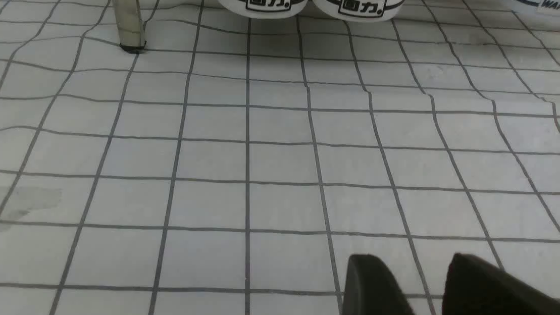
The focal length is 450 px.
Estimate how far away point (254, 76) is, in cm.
40.9
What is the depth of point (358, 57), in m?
0.440
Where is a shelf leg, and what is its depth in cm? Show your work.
Position in the image: (131, 25)
Endpoints: (116, 23), (141, 19)
Size in pixels = √((141 − 116)² + (23 − 19)²) = 25 px
Actual size ≈ 2.2 cm
Depth = focal length × actual size / size in pixels = 450 × 2.2 / 25 = 39.6 cm
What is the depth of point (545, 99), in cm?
39.6
